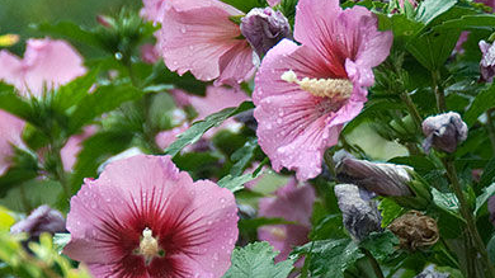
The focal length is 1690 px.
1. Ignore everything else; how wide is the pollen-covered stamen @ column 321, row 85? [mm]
I'd put it at 11 mm.
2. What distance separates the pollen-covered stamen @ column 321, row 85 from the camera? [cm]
Somewhere near 91.2 cm.
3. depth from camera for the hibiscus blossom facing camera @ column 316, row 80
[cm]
91.3 cm.
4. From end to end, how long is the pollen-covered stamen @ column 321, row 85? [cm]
close to 3.8 cm
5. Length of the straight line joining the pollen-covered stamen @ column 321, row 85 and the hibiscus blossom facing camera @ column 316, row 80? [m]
Somewhere around 0.004 m.
